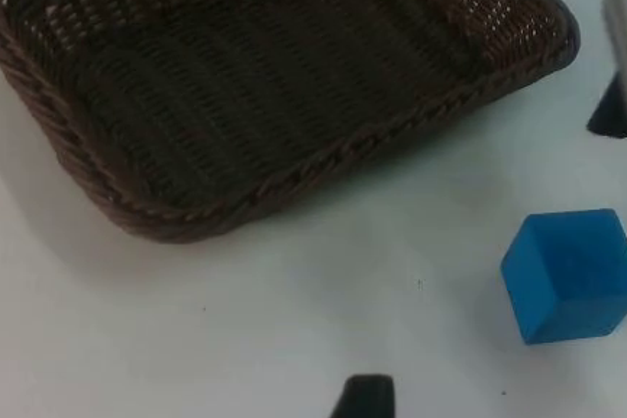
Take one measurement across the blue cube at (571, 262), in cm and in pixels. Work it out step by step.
Actual span ≈ 6.7 cm
Edge pixels: (565, 213), (581, 339)
Apparent span = √((581 - 565)² + (339 - 213)²) = 127 px
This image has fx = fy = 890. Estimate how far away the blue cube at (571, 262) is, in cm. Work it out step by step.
Depth = focal length × actual span / apparent span = 890 × 6.7 / 127 = 47.0 cm
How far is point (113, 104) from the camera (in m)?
0.479
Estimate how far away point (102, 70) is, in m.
0.492
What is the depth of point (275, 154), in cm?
48.1
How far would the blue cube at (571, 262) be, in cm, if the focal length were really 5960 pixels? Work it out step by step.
Depth = focal length × actual span / apparent span = 5960 × 6.7 / 127 = 314.4 cm
